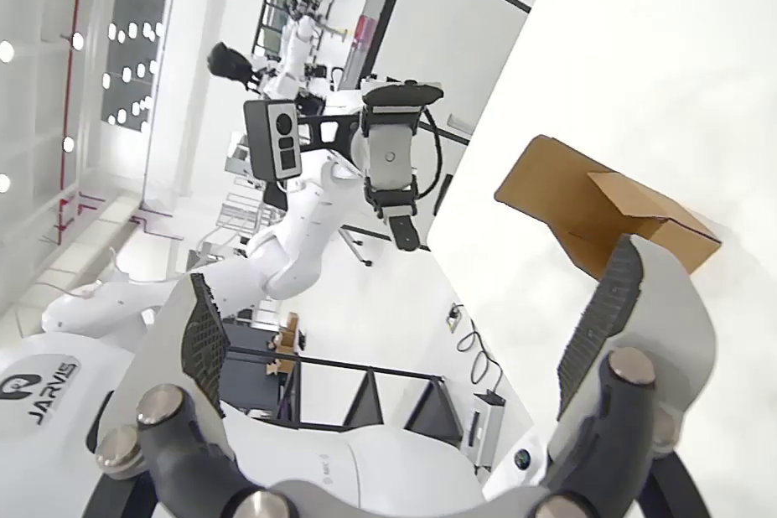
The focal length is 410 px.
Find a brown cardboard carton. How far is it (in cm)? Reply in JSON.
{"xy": [588, 203], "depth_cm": 40.4}
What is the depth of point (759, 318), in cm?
31.3
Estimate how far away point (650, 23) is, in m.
0.483
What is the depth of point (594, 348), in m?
0.085
